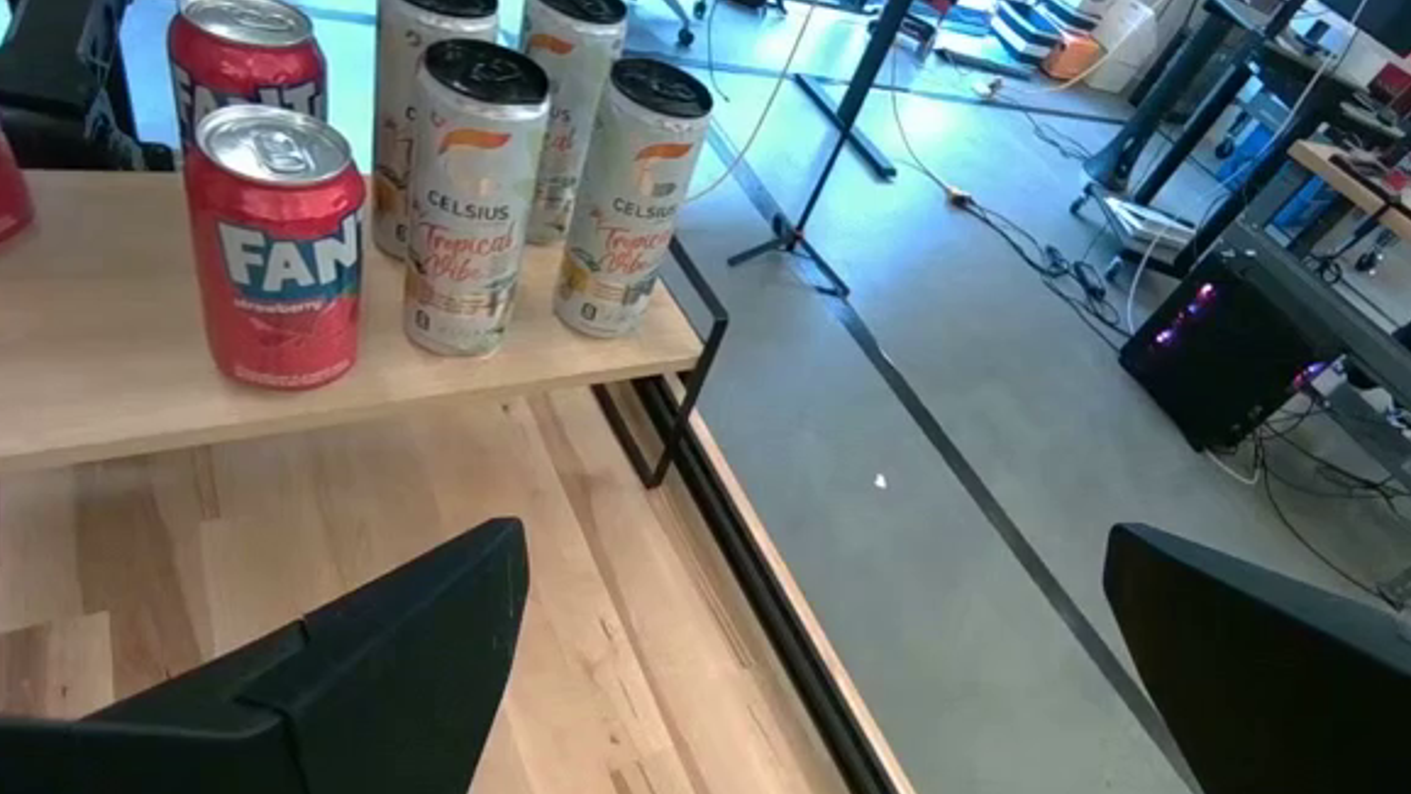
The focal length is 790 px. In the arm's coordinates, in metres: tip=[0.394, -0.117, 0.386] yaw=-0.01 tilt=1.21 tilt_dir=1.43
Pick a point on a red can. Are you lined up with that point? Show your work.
Red can: pixel (245, 52)
Where the gripper would land, going straight down: below the image
Error right in the image ≈ -0.224 m
Error up in the image ≈ 0.307 m
Image right, in the arm's axes = (cos(yaw), sin(yaw)) = (cos(-0.01), sin(-0.01)) = (1.000, -0.010)
Image up, in the arm's axes = (-sin(yaw), cos(yaw)) = (0.010, 1.000)
Move = error right * image right + error up * image up = -0.224 * (1.000, -0.010) + 0.307 * (0.010, 1.000) = (-0.221, 0.309) m
New position = tip + move = (0.394, -0.117) + (-0.221, 0.309) = (0.173, 0.192) m
Distance to move = sqrt((-0.221)^2 + 0.309^2) = 0.380 m
Lined up (within 0.02 m)? 0.380 >= 0.02, so no
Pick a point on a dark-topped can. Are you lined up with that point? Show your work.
Dark-topped can: pixel (653, 120)
Where the gripper would land, going straight down: below the image
Error right in the image ≈ -0.039 m
Error up in the image ≈ 0.316 m
Image right, in the arm's axes = (cos(yaw), sin(yaw)) = (cos(-0.01), sin(-0.01)) = (1.000, -0.010)
Image up, in the arm's axes = (-sin(yaw), cos(yaw)) = (0.010, 1.000)
Move = error right * image right + error up * image up = -0.039 * (1.000, -0.010) + 0.316 * (0.010, 1.000) = (-0.036, 0.316) m
New position = tip + move = (0.394, -0.117) + (-0.036, 0.316) = (0.358, 0.199) m
Distance to move = sqrt((-0.036)^2 + 0.316^2) = 0.318 m
Lined up (within 0.02 m)? 0.318 >= 0.02, so no
